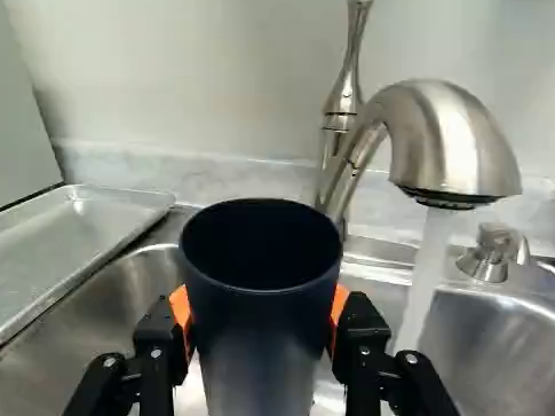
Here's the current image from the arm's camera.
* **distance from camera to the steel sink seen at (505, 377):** 303mm
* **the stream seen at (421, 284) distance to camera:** 145mm
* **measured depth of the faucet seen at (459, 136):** 124mm
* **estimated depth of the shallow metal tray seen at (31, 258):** 320mm
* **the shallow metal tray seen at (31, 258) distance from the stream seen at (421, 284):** 429mm
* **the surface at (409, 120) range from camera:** 146mm
